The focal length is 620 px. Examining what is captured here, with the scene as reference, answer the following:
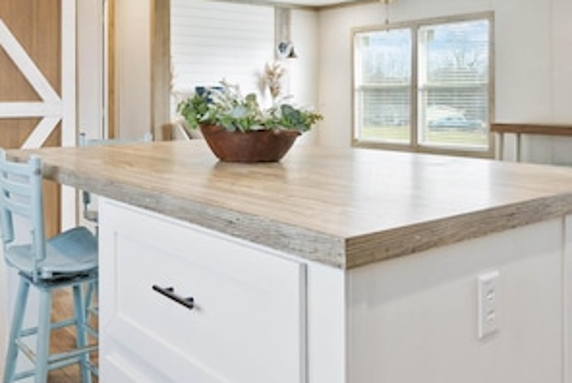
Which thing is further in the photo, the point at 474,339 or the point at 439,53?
the point at 439,53

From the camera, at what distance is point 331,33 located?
919 cm

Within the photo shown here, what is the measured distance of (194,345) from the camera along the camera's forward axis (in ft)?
4.50

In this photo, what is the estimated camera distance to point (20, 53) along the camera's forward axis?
12.1ft

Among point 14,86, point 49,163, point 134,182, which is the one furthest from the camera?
point 14,86

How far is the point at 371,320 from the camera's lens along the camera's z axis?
109 cm

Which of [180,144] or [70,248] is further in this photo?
[180,144]

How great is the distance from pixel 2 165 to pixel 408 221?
4.56ft

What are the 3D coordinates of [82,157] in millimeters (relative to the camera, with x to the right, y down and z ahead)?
(-737, -119, 2163)

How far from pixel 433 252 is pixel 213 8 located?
24.0ft

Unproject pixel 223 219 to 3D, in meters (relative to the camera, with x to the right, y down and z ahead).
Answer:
(-0.12, 0.05, 1.21)

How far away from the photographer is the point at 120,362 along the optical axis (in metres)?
1.64

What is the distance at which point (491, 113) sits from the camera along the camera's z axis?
7801 mm

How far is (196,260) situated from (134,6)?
15.6 ft

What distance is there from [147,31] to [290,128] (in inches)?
146

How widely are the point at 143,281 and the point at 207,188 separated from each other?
293mm

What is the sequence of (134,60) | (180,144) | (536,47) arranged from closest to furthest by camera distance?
(180,144) → (134,60) → (536,47)

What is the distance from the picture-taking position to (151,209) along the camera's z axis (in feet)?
4.66

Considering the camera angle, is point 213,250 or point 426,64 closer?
point 213,250

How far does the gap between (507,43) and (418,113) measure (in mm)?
1421

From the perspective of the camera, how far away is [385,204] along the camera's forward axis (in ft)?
4.30

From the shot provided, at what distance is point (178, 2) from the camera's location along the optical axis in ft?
25.0

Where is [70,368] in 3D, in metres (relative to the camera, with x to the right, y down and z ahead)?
(-0.95, 0.78, 2.69)
